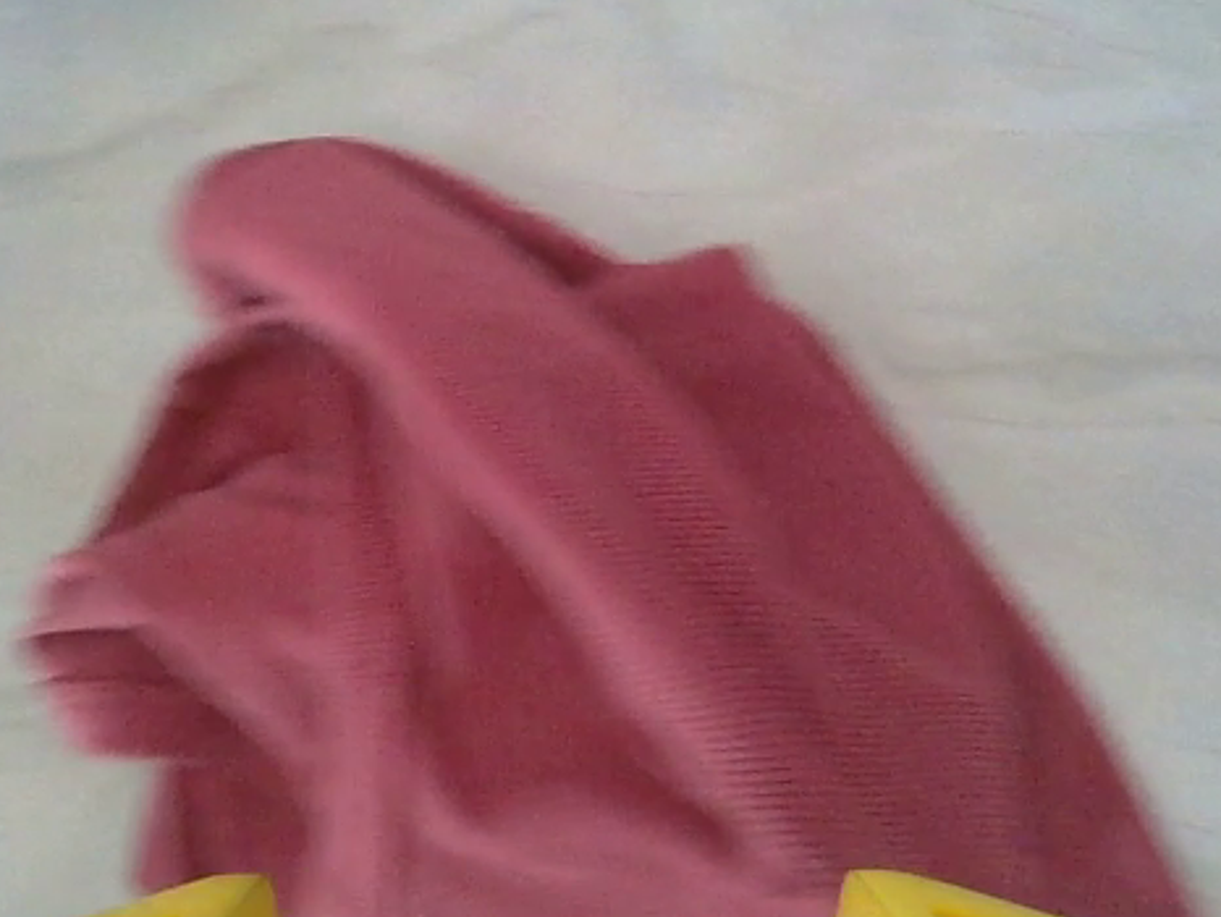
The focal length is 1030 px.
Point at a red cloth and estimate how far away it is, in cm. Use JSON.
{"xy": [525, 603], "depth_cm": 19.5}
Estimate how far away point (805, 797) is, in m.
0.156
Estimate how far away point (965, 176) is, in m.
0.254
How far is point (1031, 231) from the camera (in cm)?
24.6
